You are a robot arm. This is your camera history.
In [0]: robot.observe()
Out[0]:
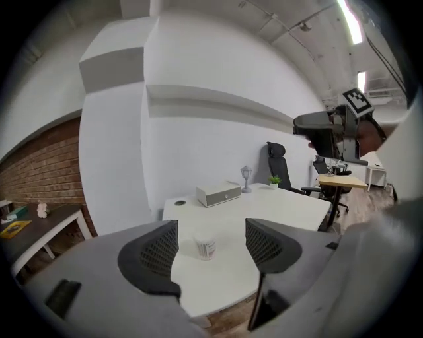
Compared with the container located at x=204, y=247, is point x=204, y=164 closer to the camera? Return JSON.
{"result": false}
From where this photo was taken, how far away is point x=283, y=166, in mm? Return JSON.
{"result_mm": 1010}
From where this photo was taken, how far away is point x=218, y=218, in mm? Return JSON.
{"result_mm": 392}
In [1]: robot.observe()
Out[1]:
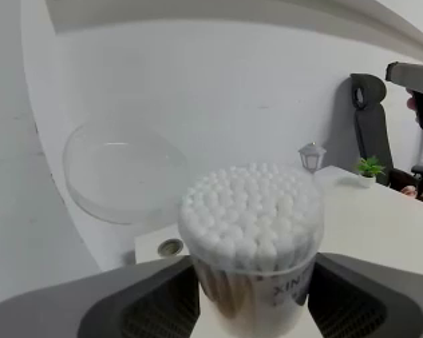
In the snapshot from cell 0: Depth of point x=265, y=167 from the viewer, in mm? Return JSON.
{"result_mm": 1044}
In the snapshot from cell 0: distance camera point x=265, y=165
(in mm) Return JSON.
{"result_mm": 1043}
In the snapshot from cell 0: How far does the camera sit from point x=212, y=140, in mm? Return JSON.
{"result_mm": 784}
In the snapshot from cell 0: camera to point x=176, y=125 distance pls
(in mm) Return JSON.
{"result_mm": 673}
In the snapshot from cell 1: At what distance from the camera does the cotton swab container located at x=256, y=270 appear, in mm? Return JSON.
{"result_mm": 67}
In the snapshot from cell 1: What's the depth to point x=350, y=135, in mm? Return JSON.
{"result_mm": 907}
